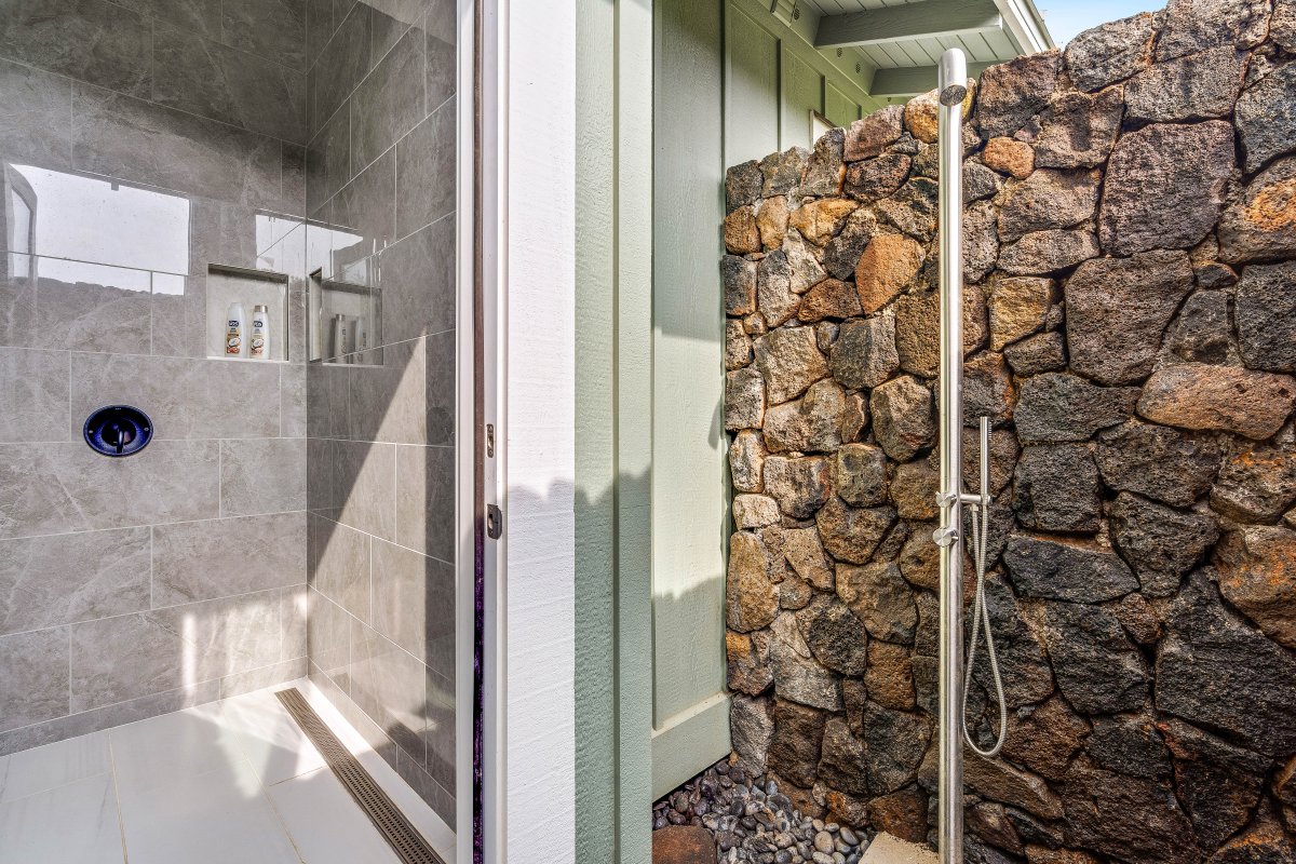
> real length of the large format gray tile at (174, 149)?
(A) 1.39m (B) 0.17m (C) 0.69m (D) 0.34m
C
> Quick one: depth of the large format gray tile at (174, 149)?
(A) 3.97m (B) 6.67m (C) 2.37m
C
